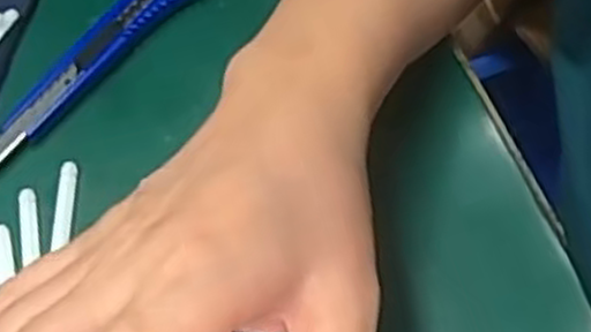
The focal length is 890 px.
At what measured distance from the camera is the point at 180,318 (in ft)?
0.706

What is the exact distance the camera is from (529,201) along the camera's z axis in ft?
1.065

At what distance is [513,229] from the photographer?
1.051ft

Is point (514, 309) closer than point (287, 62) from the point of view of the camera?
No

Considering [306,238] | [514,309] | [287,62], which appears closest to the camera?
[306,238]

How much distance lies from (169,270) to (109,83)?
165 millimetres

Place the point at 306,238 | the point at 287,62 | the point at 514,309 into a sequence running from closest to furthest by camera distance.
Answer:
the point at 306,238 < the point at 287,62 < the point at 514,309

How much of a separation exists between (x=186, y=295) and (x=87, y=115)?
165 millimetres

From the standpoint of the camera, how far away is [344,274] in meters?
0.240

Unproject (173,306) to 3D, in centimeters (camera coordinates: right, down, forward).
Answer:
(-2.9, 3.3, 21.5)

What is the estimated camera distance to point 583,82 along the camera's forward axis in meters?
0.283

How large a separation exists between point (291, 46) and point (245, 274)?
0.089m

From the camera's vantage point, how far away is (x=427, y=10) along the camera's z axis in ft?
1.050

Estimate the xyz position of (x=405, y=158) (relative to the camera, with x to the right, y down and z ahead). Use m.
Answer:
(0.043, -0.003, 0.347)

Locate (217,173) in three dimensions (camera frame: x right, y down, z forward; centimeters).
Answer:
(-2.1, 0.2, 24.9)

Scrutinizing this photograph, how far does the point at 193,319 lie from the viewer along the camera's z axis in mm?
217

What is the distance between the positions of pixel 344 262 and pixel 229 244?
1.32 inches

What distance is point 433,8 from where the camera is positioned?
1.056 feet

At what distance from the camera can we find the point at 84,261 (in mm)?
244

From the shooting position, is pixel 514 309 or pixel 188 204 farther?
pixel 514 309

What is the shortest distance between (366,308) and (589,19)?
11.5 cm

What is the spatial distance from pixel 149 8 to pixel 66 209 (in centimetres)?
9.4

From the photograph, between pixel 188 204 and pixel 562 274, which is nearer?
pixel 188 204
